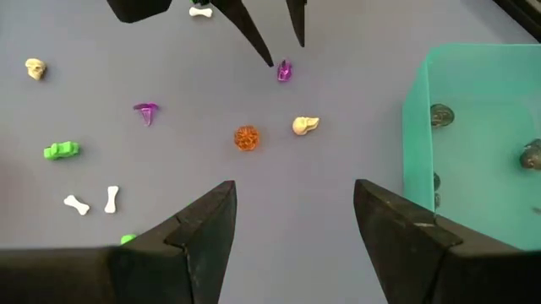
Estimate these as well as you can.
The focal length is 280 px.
Query: the pumpkin at (246, 137) broader than 1 cm
(A) Yes (B) No
Result: (A)
Query: how far between the green tray at (473, 127) and the skull at (304, 126)
(A) 14.9 cm (B) 10.6 cm (C) 29.4 cm (D) 20.9 cm
Result: (A)
Query: Let me know the depth of the skull at (304, 126).
(A) 13.3 cm (B) 24.7 cm
Result: (B)
